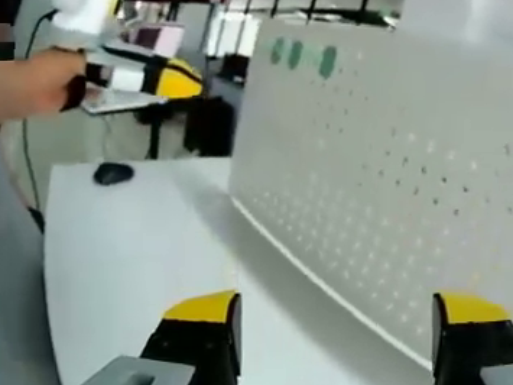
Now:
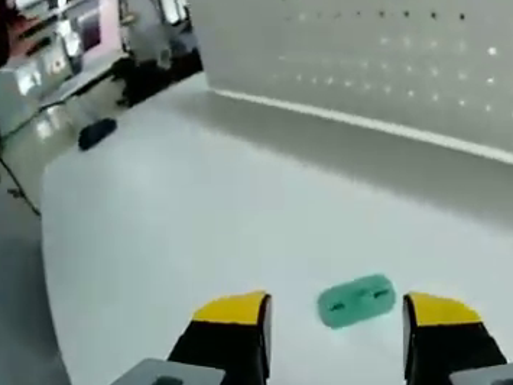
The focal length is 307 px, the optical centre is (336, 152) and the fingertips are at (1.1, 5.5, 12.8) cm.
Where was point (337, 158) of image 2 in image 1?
[307, 318]
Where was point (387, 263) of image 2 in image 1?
out of view
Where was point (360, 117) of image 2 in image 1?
[334, 291]
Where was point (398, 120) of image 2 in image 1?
[360, 308]
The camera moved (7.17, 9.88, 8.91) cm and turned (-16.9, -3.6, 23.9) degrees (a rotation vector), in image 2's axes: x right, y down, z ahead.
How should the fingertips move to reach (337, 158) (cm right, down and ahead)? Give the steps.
Match in image 1: (307, 318)
Lens distortion: too large to triangulate
Depth by eye ≈ 30.0 cm
Right of the camera = (x - centre x) * depth / focal length = (337 - 336) * 30.0 / 307 = 0.1 cm
Down from the camera = (y - centre y) * depth / focal length = (158 - 152) * 30.0 / 307 = 0.6 cm
From the fingertips = (right, down, depth) - fingertips = (0.1, 0.6, 30.0) - (1.1, 5.5, 12.8) = (-1.0, -4.9, 17.2) cm
Between the fingers? no
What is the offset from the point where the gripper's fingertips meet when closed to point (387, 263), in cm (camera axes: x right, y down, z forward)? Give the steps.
Match in image 1: out of view, so can't triangulate
Depth by eye ≈ 18.9 cm
Right of the camera ≈ 3.3 cm
Down from the camera ≈ 7.2 cm
From the fingertips = (right, down, depth) - fingertips = (3.3, 7.2, 18.9) - (1.1, 5.5, 12.8) = (2.2, 1.7, 6.1) cm
Between the fingers? no
